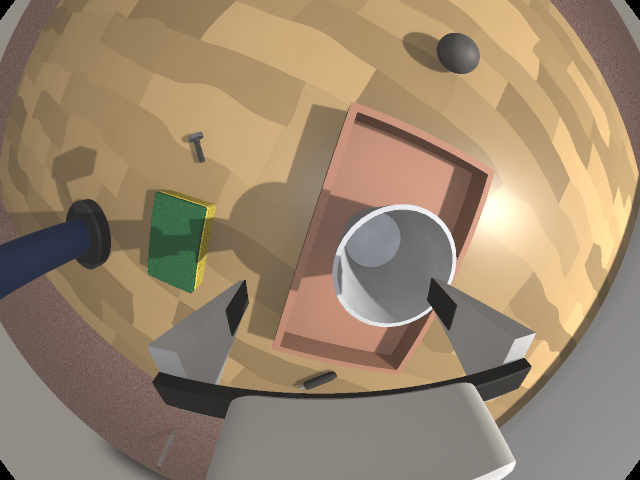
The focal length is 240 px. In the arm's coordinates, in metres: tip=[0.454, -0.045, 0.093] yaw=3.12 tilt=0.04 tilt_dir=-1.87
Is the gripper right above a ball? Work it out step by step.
Ball: pixel (458, 53)
Going straight down, the gripper lands at: (338, 278)
Error right in the picture ≈ 0.109 m
Error up in the picture ≈ 0.179 m
Picture right, in the arm's axes = (cos(yaw), sin(yaw)) = (cos(3.12), sin(3.12)) = (-1.000, 0.022)
Picture up, in the arm's axes = (-sin(yaw), cos(yaw)) = (-0.022, -1.000)
Move = error right × picture right + error up × picture up = 0.109 × (-1.000, 0.022) + 0.179 × (-0.022, -1.000) = (-0.113, -0.177) m
New position = tip + move = (0.454, -0.045) + (-0.113, -0.177) = (0.341, -0.222) m
Length of the move = √((-0.113)² + (-0.177)²) = 0.210 m
Lined up (within 0.02 m)? 0.210 ≥ 0.02, so no
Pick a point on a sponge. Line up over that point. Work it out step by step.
Sponge: pixel (179, 239)
Going straight down, the gripper lands at: (338, 278)
Error right in the picture ≈ -0.137 m
Error up in the picture ≈ 0.011 m
Picture right, in the arm's axes = (cos(yaw), sin(yaw)) = (cos(3.12), sin(3.12)) = (-1.000, 0.022)
Picture up, in the arm's axes = (-sin(yaw), cos(yaw)) = (-0.022, -1.000)
Move = error right × picture right + error up × picture up = -0.137 × (-1.000, 0.022) + 0.011 × (-0.022, -1.000) = (0.137, -0.014) m
New position = tip + move = (0.454, -0.045) + (0.137, -0.014) = (0.591, -0.059) m
Length of the move = √(0.137² + (-0.014)²) = 0.138 m
Already lined up (within 0.02 m)? 0.138 ≥ 0.02, so no
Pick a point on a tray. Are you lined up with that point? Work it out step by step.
Tray: pixel (362, 182)
Going straight down, the gripper lands at: (338, 278)
Error right in the picture ≈ 0.026 m
Error up in the picture ≈ 0.056 m
Picture right, in the arm's axes = (cos(yaw), sin(yaw)) = (cos(3.12), sin(3.12)) = (-1.000, 0.022)
Picture up, in the arm's axes = (-sin(yaw), cos(yaw)) = (-0.022, -1.000)
Move = error right × picture right + error up × picture up = 0.026 × (-1.000, 0.022) + 0.056 × (-0.022, -1.000) = (-0.027, -0.055) m
New position = tip + move = (0.454, -0.045) + (-0.027, -0.055) = (0.427, -0.100) m
Length of the move = √((-0.027)² + (-0.055)²) = 0.061 m
Lined up (within 0.02 m)? 0.061 ≥ 0.02, so no
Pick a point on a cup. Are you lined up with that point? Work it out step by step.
Cup: pixel (391, 263)
Going straight down, the gripper lands at: (338, 278)
Error right in the picture ≈ 0.054 m
Error up in the picture ≈ -0.016 m, after correcting for the viewing angle (in raw pixels, the point is above the landing spot)
Picture right, in the arm's axes = (cos(yaw), sin(yaw)) = (cos(3.12), sin(3.12)) = (-1.000, 0.022)
Picture up, in the arm's axes = (-sin(yaw), cos(yaw)) = (-0.022, -1.000)
Move = error right × picture right + error up × picture up = 0.054 × (-1.000, 0.022) + (-0.016) × (-0.022, -1.000) = (-0.054, 0.017) m
New position = tip + move = (0.454, -0.045) + (-0.054, 0.017) = (0.400, -0.028) m
Length of the move = √((-0.054)² + 0.017²) = 0.057 m
Lined up (within 0.02 m)? 0.057 ≥ 0.02, so no
